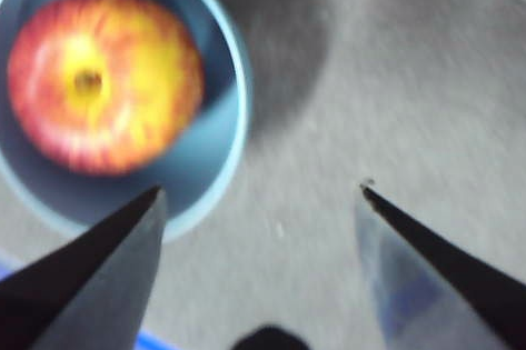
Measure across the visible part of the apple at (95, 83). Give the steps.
Actual size: about 7.6 cm
Endpoints: (19, 122), (190, 36)
Apparent size = sqrt((190 - 19)^2 + (122 - 36)^2) = 191 px
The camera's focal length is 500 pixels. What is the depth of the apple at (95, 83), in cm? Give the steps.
Distance from the camera = focal length * actual size / apparent size = 500 * 7.6 / 191 = 19.9 cm
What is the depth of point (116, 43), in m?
0.18
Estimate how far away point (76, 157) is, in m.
0.20
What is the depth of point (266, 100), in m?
0.24
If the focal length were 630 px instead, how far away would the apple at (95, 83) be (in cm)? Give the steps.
Distance from the camera = focal length * actual size / apparent size = 630 * 7.6 / 191 = 25.1 cm
